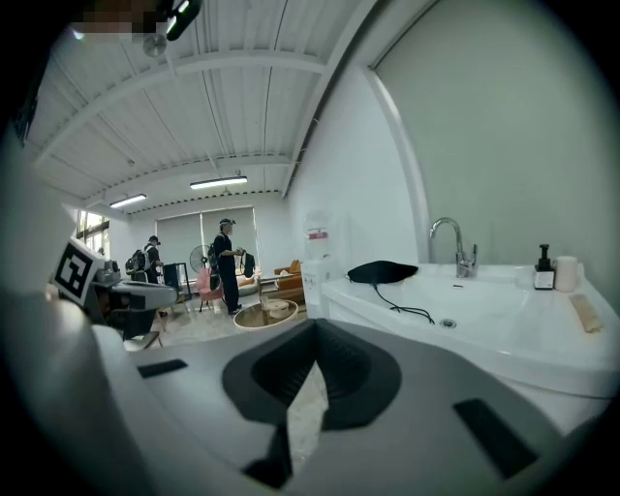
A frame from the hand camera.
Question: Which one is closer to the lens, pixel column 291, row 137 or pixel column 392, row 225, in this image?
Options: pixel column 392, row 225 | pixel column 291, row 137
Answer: pixel column 392, row 225

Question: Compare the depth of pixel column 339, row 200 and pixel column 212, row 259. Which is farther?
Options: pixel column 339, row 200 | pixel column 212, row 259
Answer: pixel column 212, row 259

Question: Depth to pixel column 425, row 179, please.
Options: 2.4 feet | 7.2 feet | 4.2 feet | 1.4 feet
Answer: 2.4 feet

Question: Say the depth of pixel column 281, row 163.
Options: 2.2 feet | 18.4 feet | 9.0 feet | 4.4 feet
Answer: 9.0 feet

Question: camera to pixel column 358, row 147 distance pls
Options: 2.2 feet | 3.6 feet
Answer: 3.6 feet

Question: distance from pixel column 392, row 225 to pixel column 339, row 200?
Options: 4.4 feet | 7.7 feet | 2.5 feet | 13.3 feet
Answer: 2.5 feet

